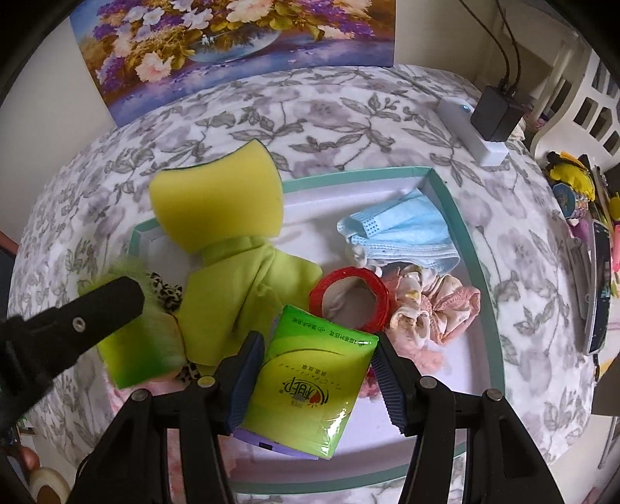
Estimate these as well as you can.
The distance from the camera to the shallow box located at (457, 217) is 16.7 cm.
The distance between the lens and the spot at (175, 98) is 31.5 cm.
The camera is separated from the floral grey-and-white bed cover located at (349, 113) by 25.2 cm.
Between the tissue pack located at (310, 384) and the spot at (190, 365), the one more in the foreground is the tissue pack located at (310, 384).
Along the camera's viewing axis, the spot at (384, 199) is 20.5 cm out.
